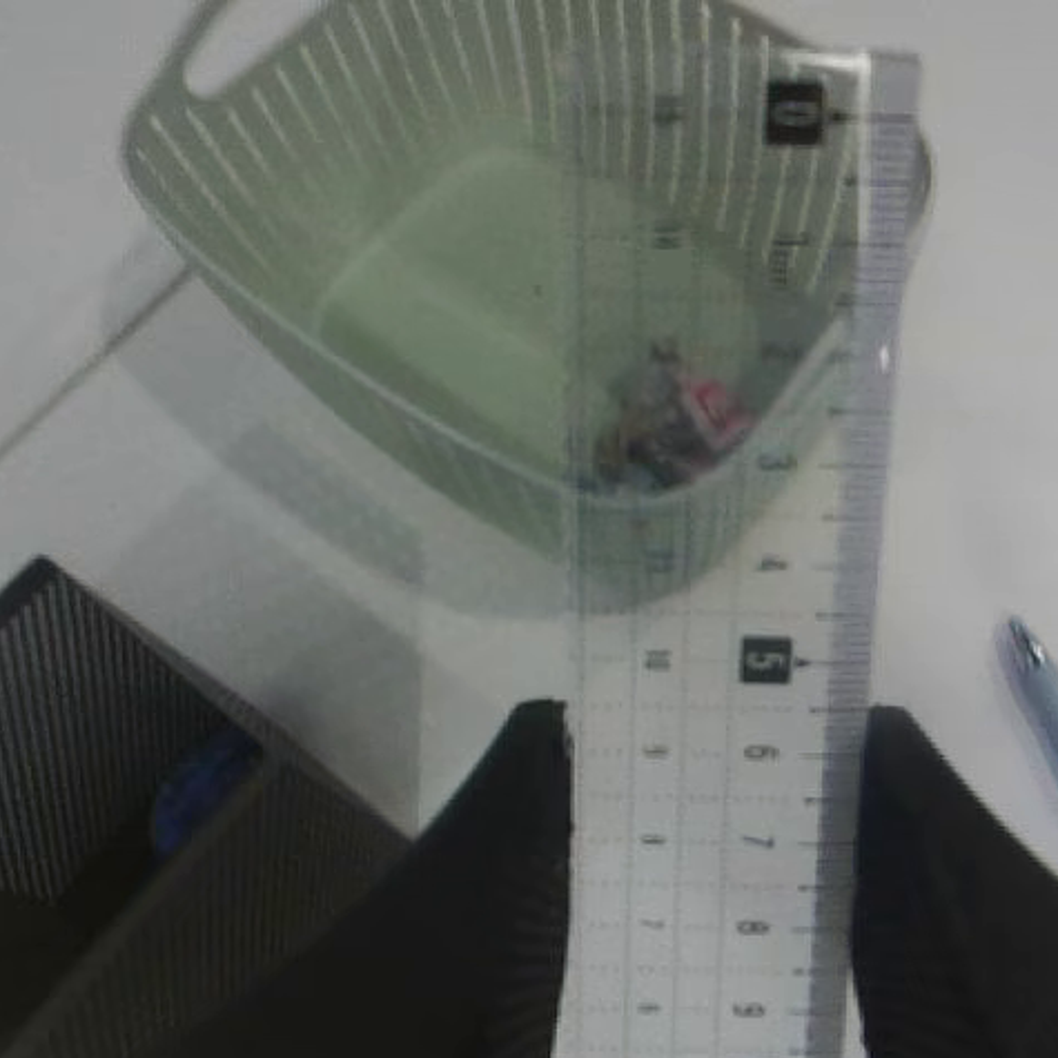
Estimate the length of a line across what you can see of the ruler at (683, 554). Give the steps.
Actual span ≈ 3.0 cm
Opposite edges: (568, 554), (877, 556)
Span in the image = √((877 − 568)² + (556 − 554)²) = 309 px
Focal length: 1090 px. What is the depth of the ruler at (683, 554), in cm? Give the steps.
Depth = focal length × actual span / span in the image = 1090 × 3.0 / 309 = 10.6 cm
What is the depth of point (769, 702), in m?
0.11
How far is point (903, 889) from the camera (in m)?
0.08
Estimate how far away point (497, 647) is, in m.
0.34
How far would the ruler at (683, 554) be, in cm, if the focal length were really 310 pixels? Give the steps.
Depth = focal length × actual span / span in the image = 310 × 3.0 / 309 = 3.0 cm
